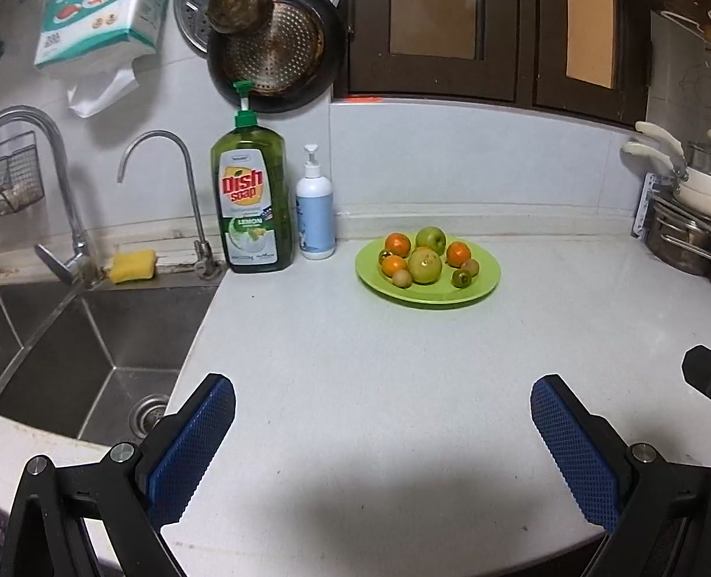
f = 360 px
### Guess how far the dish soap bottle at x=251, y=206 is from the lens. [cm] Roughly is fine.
Roughly 50 cm from the viewpoint.

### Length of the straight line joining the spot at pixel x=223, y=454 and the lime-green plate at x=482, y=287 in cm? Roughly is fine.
About 38 cm.

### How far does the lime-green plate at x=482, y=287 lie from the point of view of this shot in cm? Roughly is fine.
The depth is 48 cm.

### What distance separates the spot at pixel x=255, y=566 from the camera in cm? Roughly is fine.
It's about 19 cm away.

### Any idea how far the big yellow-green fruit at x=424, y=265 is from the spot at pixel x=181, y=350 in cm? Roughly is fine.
Approximately 48 cm.

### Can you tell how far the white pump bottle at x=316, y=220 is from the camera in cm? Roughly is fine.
About 55 cm from the camera.

